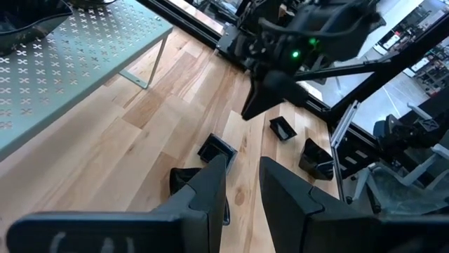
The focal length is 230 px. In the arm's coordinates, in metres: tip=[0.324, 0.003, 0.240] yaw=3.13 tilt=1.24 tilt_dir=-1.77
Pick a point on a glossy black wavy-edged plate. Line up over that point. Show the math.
Glossy black wavy-edged plate: pixel (31, 17)
Going straight down, the gripper lands: below the picture
Gap right in the picture ≈ -0.179 m
Gap up in the picture ≈ 0.153 m
Picture right, in the arm's axes = (cos(yaw), sin(yaw)) = (cos(3.13), sin(3.13)) = (-1.000, 0.012)
Picture up, in the arm's axes = (-sin(yaw), cos(yaw)) = (-0.012, -1.000)
Move = gap right × picture right + gap up × picture up = -0.179 × (-1.000, 0.012) + 0.153 × (-0.012, -1.000) = (0.177, -0.155) m
Goal = tip + move = (0.324, 0.003) + (0.177, -0.155) = (0.501, -0.152) m
Length of the move = √(0.177² + (-0.155)²) = 0.235 m
Lined up before the move (within 0.02 m)? 0.235 ≥ 0.02, so no
